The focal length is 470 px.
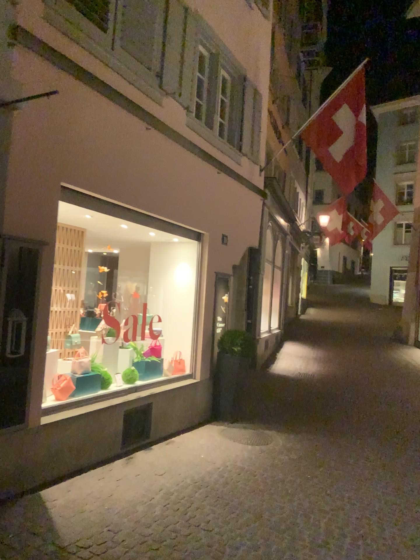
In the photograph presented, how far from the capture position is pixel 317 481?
485 centimetres

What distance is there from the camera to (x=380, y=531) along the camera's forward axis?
409cm

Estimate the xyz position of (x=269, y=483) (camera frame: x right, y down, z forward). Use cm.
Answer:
(60, 209, 466)

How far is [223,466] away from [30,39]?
4.39 m

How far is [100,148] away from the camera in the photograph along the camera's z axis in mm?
4621

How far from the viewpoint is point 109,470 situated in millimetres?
4527

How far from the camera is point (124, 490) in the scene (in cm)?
414

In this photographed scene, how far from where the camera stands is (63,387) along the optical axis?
4715 millimetres

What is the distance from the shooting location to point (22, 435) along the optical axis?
381 cm

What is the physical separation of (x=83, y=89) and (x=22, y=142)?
1.00 metres

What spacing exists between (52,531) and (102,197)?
290 cm

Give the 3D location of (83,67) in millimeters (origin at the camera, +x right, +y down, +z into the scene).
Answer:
(-1185, -1938, 4395)

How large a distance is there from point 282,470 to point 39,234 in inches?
136

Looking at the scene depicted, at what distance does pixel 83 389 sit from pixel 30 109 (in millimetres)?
2813

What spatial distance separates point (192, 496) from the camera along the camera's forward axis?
13.8ft

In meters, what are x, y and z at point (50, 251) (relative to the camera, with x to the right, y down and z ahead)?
(-1.37, -0.19, 4.03)

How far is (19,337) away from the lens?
377 centimetres
